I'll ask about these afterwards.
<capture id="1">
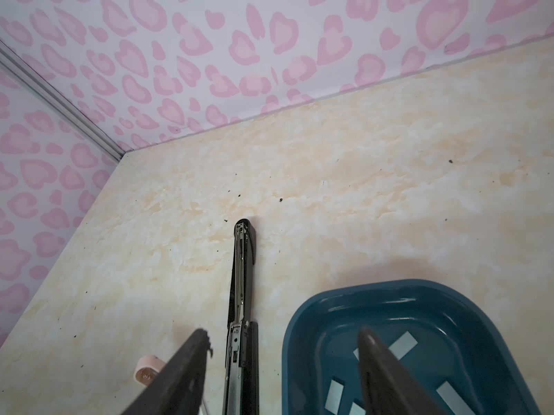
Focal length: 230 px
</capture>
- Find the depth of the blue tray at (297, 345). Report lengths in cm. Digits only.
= 22
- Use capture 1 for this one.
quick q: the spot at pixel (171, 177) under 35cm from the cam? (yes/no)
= No
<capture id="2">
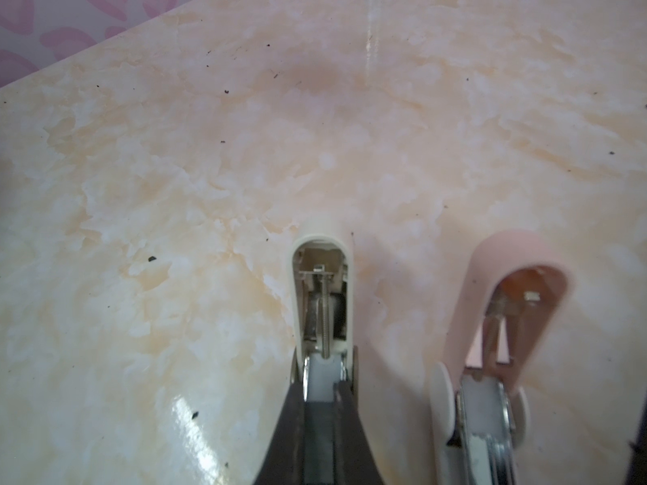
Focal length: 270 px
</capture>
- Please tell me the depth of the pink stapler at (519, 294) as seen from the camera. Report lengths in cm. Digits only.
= 8
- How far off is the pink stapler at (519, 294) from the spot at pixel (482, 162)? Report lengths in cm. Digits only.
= 13
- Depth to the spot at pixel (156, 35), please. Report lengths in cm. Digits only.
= 32
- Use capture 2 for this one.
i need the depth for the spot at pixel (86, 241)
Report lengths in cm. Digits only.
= 18
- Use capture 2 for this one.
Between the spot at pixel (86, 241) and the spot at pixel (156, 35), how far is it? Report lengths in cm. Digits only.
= 27
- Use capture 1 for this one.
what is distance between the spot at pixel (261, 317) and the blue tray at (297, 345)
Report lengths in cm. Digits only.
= 9
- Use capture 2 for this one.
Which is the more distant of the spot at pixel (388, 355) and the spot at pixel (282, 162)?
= spot at pixel (282, 162)
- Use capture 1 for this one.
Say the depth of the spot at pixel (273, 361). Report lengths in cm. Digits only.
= 27
